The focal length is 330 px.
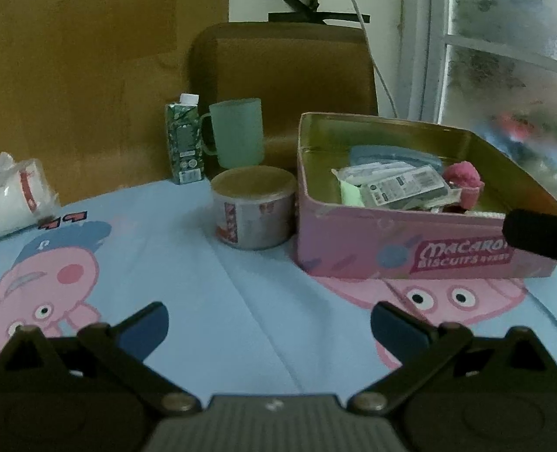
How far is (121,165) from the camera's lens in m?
0.474

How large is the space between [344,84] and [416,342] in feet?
1.846

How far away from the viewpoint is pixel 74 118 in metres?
0.404

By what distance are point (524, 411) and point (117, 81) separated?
535 millimetres

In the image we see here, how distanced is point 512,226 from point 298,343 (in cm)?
15.6

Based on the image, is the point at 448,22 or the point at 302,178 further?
the point at 448,22

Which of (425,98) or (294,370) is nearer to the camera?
(294,370)

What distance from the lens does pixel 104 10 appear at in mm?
340

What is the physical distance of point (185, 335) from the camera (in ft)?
0.721

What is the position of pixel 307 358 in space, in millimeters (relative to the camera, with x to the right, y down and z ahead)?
(20, 89, 204)

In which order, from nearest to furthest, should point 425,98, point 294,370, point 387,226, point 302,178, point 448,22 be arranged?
point 294,370 < point 387,226 < point 302,178 < point 448,22 < point 425,98

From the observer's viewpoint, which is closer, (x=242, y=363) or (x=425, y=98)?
(x=242, y=363)

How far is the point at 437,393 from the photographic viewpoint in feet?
0.185

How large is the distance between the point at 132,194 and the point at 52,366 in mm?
402

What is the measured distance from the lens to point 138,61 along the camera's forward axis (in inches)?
16.19

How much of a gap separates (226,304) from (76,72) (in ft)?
1.332

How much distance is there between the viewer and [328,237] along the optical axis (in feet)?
0.828

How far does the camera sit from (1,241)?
314 mm

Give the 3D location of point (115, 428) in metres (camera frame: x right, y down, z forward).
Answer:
(-0.030, 0.038, 0.046)

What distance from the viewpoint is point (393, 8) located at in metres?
0.565

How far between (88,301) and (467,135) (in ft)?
1.918

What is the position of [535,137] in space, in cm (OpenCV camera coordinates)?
(49.4, -17.0, 46.1)

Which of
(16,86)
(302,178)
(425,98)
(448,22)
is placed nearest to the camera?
(302,178)
